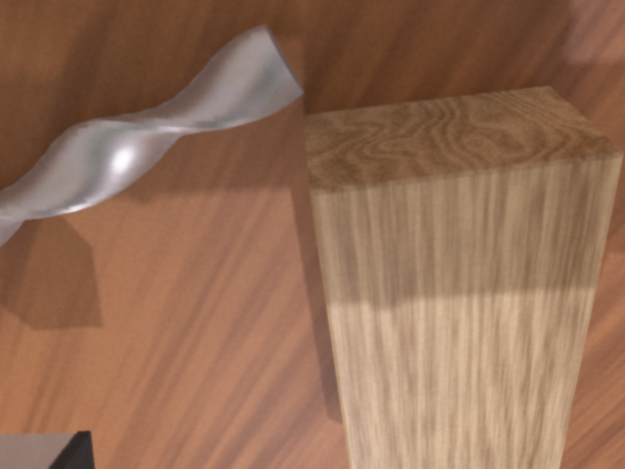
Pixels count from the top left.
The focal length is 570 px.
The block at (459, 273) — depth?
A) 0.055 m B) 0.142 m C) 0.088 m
C) 0.088 m
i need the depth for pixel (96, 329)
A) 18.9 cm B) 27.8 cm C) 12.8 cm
C) 12.8 cm
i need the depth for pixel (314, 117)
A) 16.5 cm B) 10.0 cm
B) 10.0 cm
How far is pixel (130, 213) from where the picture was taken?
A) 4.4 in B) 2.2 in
A) 4.4 in
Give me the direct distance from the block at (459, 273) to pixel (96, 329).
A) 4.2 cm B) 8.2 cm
B) 8.2 cm
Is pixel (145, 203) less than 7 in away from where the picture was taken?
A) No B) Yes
B) Yes
